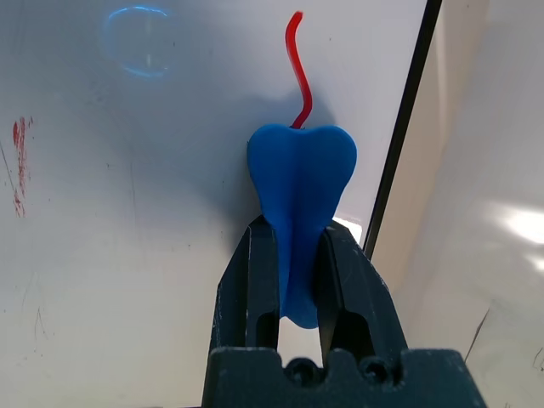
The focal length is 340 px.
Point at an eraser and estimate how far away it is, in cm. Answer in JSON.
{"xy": [302, 178], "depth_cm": 10.6}
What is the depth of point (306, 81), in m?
0.12
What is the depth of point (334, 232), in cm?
10.7
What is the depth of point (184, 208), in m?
0.13
